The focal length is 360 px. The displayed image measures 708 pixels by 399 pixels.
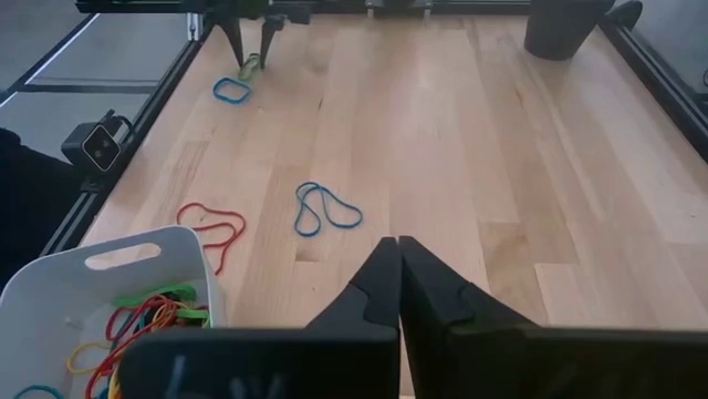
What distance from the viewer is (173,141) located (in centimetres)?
47.1

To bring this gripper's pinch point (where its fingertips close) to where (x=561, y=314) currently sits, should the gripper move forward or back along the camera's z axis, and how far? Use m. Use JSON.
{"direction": "forward", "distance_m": 0.214}

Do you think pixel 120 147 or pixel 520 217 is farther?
pixel 120 147

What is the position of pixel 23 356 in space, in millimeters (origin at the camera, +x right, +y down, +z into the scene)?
(-234, 113, 253)

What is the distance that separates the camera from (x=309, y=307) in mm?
329

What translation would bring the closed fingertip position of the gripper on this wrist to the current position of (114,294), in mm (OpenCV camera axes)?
(-224, 68, 209)

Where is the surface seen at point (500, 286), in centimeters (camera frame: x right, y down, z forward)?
(14.0, 8.5, 34.1)

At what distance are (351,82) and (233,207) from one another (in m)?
0.272

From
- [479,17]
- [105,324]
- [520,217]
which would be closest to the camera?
[105,324]

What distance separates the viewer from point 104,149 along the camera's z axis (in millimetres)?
416

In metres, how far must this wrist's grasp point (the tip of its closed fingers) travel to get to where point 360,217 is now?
0.283

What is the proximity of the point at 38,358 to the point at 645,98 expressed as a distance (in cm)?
76.2

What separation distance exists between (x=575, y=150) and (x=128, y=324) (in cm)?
53.0

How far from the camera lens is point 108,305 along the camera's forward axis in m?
0.321

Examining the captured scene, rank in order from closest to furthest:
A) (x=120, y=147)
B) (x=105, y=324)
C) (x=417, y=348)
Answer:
1. (x=417, y=348)
2. (x=105, y=324)
3. (x=120, y=147)

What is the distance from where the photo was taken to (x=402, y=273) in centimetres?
8.5

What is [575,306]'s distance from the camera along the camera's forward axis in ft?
1.076

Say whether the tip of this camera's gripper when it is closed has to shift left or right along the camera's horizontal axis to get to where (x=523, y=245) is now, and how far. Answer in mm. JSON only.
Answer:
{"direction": "right", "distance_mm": 165}

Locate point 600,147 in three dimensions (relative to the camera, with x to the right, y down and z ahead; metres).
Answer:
(0.317, -0.064, 0.459)

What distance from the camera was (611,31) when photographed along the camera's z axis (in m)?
0.625

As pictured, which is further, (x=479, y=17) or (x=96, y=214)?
(x=479, y=17)

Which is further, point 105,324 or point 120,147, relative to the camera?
point 120,147

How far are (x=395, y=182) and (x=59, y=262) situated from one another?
0.321m

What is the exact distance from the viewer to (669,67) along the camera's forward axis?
0.538 m

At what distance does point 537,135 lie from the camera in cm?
47.4

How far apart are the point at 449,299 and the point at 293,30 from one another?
0.681m

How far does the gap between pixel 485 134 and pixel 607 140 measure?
16.1 cm
